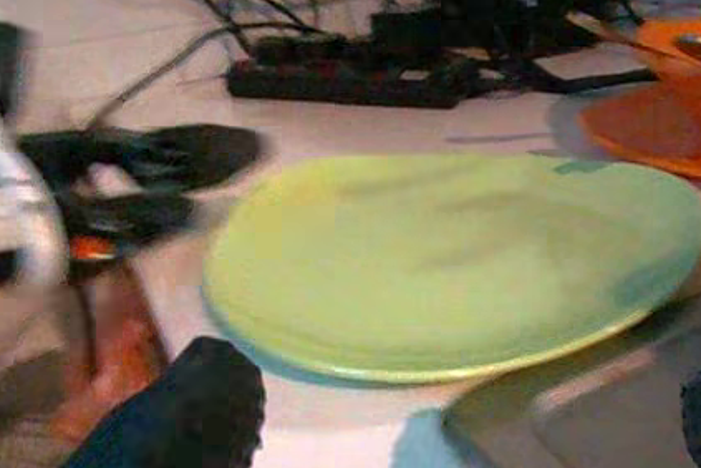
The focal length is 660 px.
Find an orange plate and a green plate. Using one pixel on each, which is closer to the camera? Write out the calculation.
Orange plate: at (618, 118), depth ≈ 42.4 cm
Green plate: at (365, 268), depth ≈ 30.4 cm
Comparison: 30.4 < 42.4
Answer: green plate
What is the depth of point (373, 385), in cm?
24.2
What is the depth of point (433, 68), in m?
0.53
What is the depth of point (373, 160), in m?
0.39
